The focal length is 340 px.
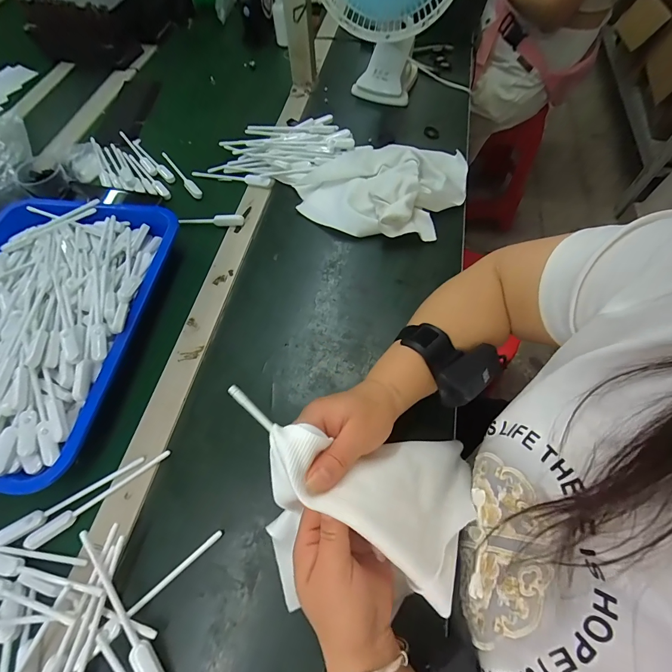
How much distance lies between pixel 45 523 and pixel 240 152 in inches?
21.79

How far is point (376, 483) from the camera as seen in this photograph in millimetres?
260

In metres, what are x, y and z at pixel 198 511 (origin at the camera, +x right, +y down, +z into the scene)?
(-0.134, 0.171, 0.332)

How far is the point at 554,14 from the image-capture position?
831 mm

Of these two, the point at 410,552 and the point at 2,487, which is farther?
the point at 2,487

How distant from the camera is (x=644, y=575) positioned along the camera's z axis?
17.3 centimetres

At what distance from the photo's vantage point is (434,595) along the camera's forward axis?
0.780 feet

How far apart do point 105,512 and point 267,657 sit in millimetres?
199

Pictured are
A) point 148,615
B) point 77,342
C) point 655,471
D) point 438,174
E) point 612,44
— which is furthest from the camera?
point 612,44

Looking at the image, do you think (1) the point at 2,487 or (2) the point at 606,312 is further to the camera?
(1) the point at 2,487

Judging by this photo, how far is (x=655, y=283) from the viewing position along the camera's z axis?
0.208 meters

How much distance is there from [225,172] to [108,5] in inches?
18.80

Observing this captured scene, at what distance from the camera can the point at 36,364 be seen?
0.354 metres

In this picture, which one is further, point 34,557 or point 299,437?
point 34,557

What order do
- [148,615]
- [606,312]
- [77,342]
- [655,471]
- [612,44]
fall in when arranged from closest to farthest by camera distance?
[655,471], [606,312], [148,615], [77,342], [612,44]

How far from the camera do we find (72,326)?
1.245 ft

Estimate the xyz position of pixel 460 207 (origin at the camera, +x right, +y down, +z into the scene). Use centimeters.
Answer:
(18.2, -18.7, 49.9)

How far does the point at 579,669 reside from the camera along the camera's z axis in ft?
0.597

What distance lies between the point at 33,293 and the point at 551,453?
548 millimetres

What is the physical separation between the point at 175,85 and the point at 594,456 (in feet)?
2.948

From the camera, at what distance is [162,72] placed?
2.380ft

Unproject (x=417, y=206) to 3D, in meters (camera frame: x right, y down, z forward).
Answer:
(0.116, -0.185, 0.485)

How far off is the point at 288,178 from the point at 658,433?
1.736 ft
